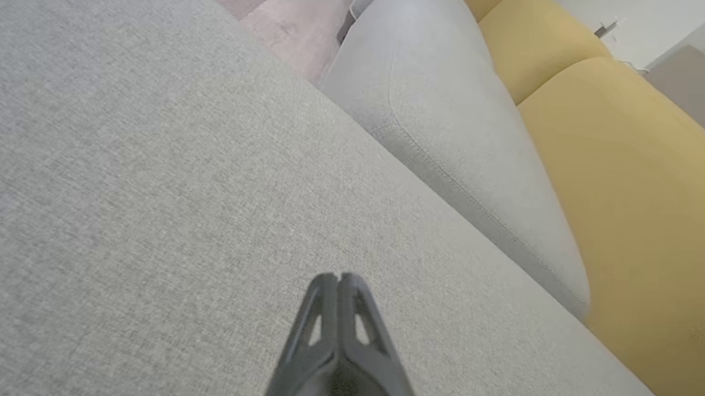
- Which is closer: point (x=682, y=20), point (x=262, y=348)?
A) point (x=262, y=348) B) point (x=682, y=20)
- A
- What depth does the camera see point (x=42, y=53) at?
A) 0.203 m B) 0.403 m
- A
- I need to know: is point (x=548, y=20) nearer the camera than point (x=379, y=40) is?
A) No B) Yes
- A
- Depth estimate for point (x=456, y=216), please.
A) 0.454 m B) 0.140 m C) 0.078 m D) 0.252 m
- A
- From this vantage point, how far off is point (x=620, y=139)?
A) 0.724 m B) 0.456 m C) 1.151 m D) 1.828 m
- C
